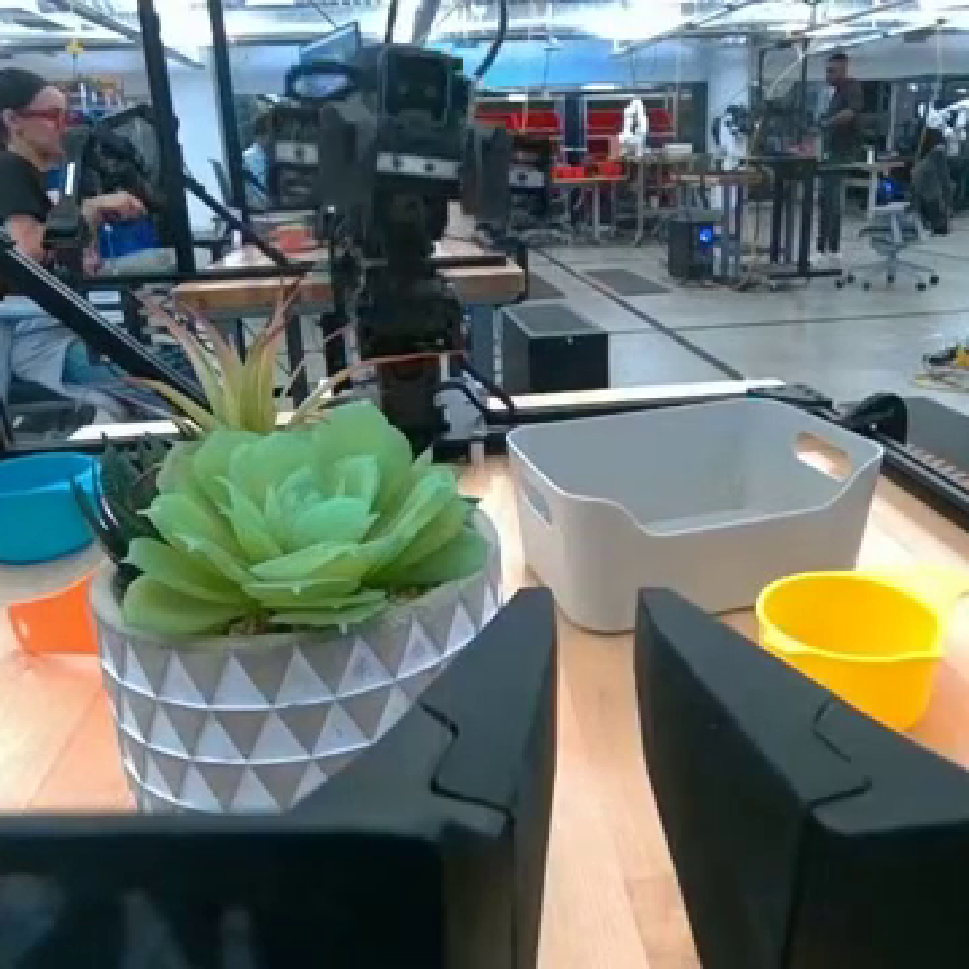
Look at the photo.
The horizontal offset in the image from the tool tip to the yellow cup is 0.15 m to the right.
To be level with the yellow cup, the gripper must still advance 0.27 m.
